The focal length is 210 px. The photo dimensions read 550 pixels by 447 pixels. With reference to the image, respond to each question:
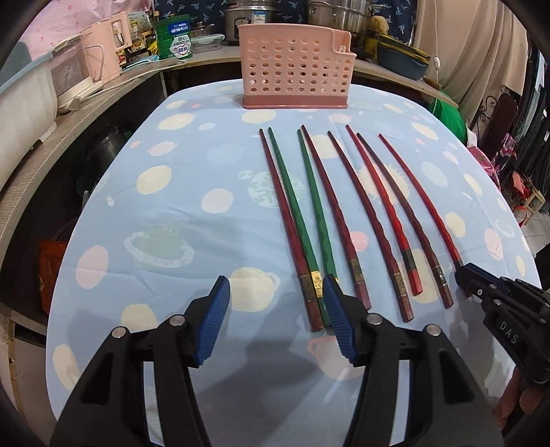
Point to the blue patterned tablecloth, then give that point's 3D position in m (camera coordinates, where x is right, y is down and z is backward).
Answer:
[179, 213], at (-0.087, -0.009, -0.178)

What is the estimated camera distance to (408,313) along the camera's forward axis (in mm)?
124

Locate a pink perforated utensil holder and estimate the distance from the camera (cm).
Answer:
(295, 72), 26.0 cm

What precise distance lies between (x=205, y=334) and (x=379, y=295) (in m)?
0.123

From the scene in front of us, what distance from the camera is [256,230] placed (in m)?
0.169

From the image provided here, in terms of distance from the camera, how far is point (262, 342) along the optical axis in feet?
0.391

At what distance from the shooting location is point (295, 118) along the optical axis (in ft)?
0.927

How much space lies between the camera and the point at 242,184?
0.200 m

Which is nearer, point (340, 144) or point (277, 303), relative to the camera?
point (277, 303)

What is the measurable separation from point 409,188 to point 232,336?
8.92 inches

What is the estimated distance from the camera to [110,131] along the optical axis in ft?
1.343

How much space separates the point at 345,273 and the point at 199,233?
0.119 meters

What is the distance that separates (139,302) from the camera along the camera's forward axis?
128mm

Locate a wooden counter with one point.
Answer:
[70, 116]

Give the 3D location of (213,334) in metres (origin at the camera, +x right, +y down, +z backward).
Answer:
(-0.028, 0.051, -0.084)

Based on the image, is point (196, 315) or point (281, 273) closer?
point (196, 315)

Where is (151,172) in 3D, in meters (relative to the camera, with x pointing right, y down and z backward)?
(-0.146, -0.060, -0.213)

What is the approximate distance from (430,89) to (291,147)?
786mm

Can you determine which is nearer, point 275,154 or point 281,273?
point 281,273

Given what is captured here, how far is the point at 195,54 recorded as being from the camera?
1.863 ft
